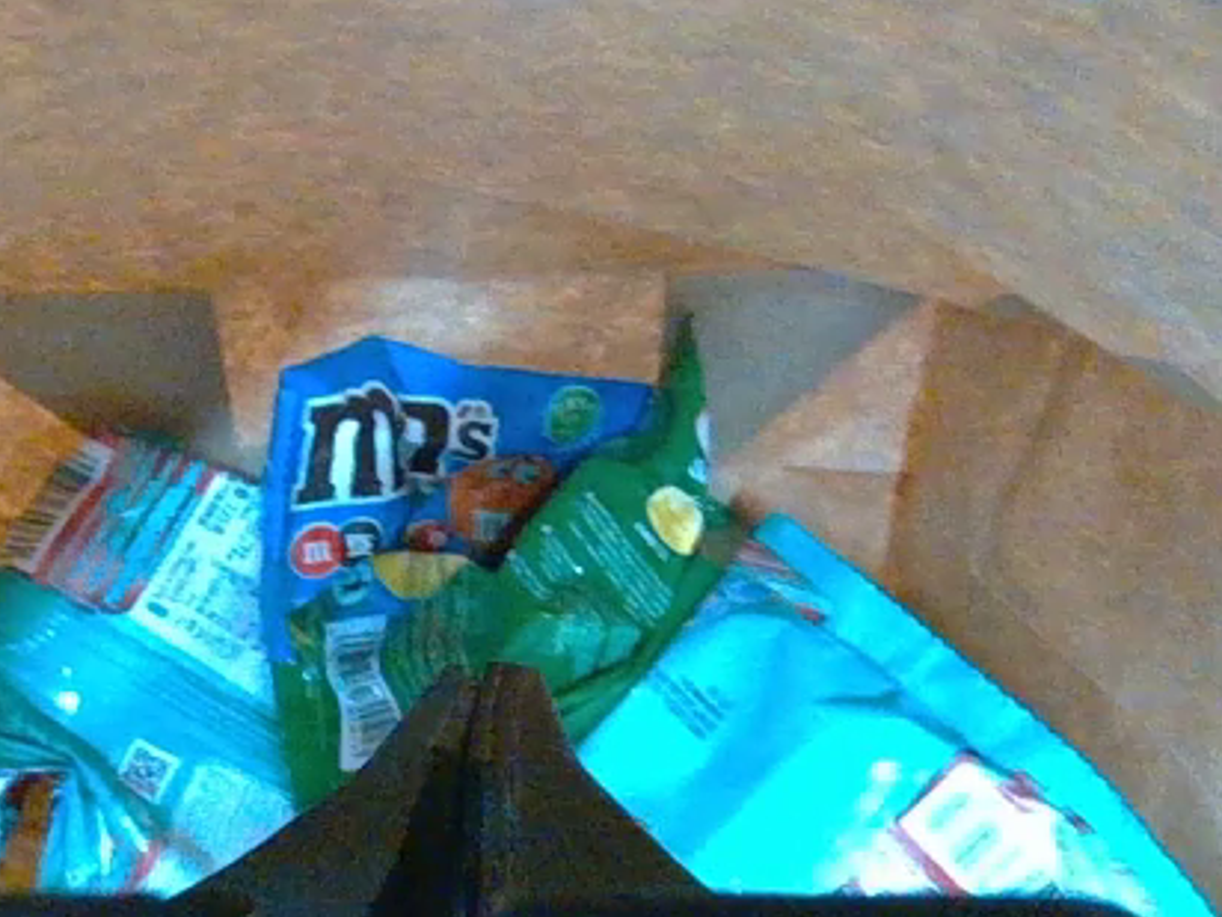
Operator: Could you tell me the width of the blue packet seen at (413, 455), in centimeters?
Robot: 5.3 centimeters
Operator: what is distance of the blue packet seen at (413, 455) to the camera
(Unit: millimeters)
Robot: 261 millimeters
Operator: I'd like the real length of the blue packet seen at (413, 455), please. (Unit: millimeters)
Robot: 84 millimeters
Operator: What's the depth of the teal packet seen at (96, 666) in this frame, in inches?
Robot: 9.9 inches
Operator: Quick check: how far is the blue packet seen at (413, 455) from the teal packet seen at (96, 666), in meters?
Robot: 0.083 meters
